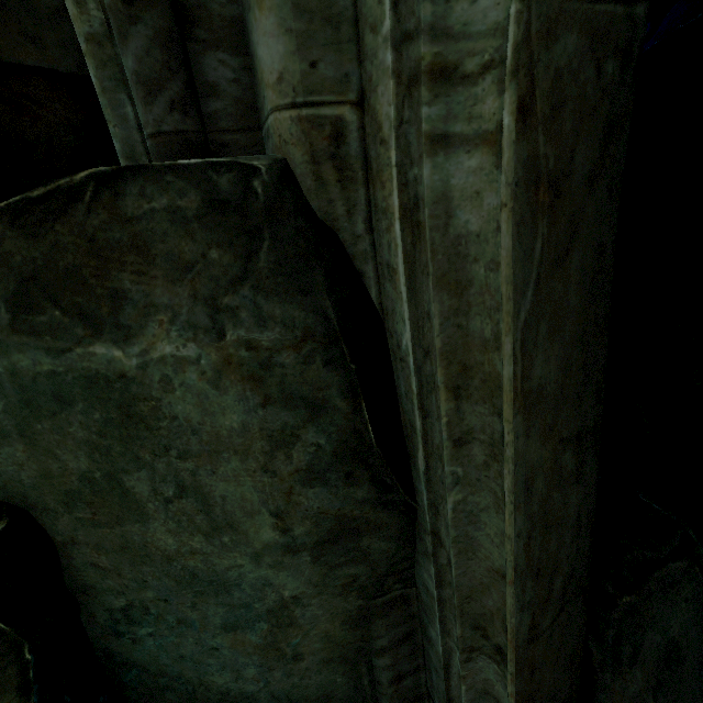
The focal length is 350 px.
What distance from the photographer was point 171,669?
1234 millimetres

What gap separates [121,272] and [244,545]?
799mm

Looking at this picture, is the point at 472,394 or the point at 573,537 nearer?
the point at 472,394

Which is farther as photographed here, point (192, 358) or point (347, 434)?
point (347, 434)

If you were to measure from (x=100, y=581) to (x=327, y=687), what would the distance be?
985 millimetres

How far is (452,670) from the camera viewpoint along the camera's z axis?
49.1 inches

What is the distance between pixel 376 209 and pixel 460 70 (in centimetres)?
32

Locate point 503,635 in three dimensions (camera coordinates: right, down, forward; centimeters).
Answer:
(47, 88, 109)

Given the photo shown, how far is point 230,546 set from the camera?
101cm

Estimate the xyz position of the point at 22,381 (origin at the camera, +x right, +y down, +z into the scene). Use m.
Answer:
(-0.77, 0.07, 0.83)

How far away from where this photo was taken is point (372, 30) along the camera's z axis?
2.34 feet

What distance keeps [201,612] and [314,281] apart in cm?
111

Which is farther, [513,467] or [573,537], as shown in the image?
[573,537]

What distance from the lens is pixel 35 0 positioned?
116cm

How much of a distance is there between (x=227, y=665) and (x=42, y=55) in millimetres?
2193

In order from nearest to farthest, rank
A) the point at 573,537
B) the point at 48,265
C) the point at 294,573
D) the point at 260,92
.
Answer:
the point at 48,265 → the point at 260,92 → the point at 573,537 → the point at 294,573

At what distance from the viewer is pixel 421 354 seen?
892 mm

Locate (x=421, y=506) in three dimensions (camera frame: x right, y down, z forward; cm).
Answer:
(21, 48, 107)

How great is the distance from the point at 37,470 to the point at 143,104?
96cm

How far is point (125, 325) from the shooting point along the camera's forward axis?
0.81 meters

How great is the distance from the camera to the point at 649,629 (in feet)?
4.24

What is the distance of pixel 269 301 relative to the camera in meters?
0.81

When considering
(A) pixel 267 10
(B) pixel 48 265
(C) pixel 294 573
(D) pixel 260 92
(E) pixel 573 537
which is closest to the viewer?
(A) pixel 267 10
